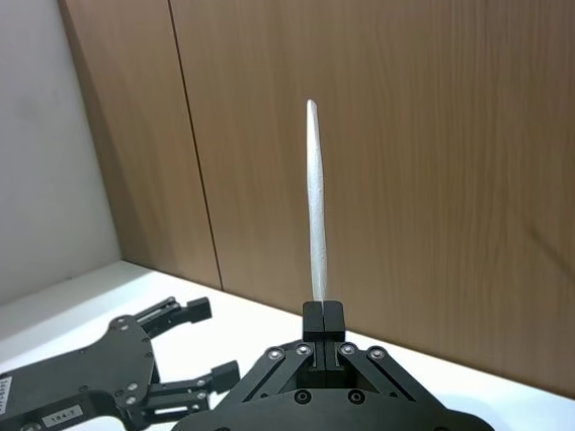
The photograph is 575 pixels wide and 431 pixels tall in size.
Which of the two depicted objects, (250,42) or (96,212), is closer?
(250,42)

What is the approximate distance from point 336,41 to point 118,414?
384 millimetres

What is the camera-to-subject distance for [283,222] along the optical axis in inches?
21.74

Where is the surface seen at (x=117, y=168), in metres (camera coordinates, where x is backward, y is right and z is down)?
(-0.829, -0.350, -0.097)

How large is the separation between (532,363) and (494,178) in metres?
0.191

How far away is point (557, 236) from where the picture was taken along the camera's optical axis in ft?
1.094

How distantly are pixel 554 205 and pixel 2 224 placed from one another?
88.7cm

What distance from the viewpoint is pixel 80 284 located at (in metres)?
0.831

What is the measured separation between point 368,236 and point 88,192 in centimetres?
67.3

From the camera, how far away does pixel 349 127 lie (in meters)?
0.437

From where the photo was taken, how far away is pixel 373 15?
15.06 inches

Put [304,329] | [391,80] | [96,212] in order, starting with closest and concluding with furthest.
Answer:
[304,329] < [391,80] < [96,212]

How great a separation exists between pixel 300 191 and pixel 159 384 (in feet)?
1.026

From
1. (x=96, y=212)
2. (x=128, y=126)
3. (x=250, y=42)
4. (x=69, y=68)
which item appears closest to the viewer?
(x=250, y=42)

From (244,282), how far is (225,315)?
63mm

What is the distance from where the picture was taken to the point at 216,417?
109mm

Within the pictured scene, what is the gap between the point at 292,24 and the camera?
0.446 meters

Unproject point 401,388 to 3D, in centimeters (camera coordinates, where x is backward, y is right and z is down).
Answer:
(-12.9, 3.7, 5.7)

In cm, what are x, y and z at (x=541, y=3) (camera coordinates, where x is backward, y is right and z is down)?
(-29.3, 19.0, -15.9)

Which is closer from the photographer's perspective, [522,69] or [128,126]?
[522,69]

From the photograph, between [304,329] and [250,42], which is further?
[250,42]

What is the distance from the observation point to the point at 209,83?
22.32 inches

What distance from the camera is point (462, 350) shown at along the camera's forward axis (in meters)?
0.430
